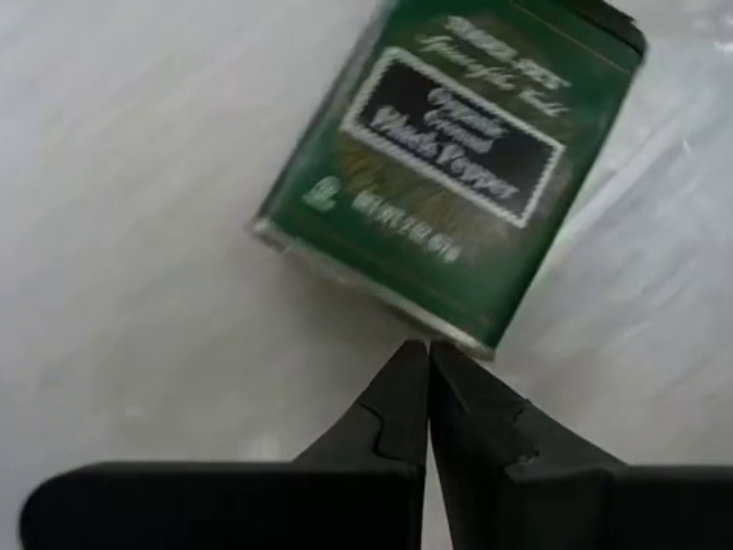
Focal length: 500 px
Say whether point x=559, y=327 is located less than 10 inches from the camera that shot this. (Y/N)
Y
As seen in the photo, which lies farther from the camera: point x=709, y=90 or point x=501, y=187?
point x=709, y=90
What depth would a depth sensor at the camera report for point x=154, y=408?
about 5.1 inches
Distance of point x=587, y=216 from the lens?
about 5.4 inches
Is point x=119, y=355 in excess of 9 inches from the lens? (Y/N)
N
Estimate how far from the lens point x=564, y=300 is.
about 5.3 inches
